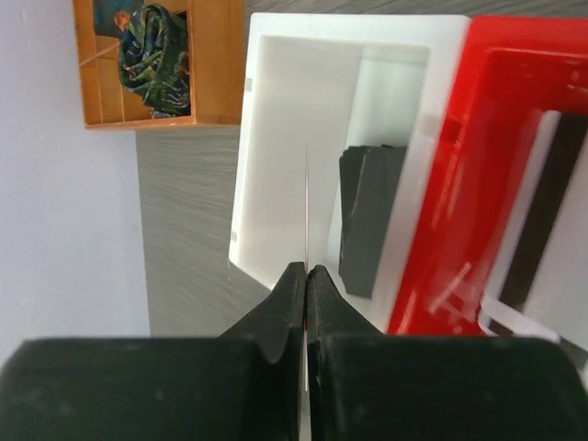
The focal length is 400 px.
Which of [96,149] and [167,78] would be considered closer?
[167,78]

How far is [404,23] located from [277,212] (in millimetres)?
138

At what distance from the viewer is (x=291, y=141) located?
23.3 cm

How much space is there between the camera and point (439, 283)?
155 millimetres

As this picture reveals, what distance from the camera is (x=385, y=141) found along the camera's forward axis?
0.234 m

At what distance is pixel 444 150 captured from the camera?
129 mm

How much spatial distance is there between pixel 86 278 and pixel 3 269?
0.110 m

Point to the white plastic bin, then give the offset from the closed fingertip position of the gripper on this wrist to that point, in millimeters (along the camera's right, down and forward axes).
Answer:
(351, 28), offset (18, -95, 5)

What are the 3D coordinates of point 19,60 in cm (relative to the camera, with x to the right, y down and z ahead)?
(-36.3, -21.3, 54.3)

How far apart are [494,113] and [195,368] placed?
0.434 ft

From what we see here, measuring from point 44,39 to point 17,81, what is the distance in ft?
0.221

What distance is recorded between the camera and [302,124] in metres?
0.232

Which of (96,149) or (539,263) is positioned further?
(96,149)

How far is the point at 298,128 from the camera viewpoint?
0.761ft

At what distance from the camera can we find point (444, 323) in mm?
176

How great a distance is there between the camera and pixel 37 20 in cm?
54.8

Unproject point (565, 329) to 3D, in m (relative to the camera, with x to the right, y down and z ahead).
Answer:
(0.110, 0.044, 0.153)
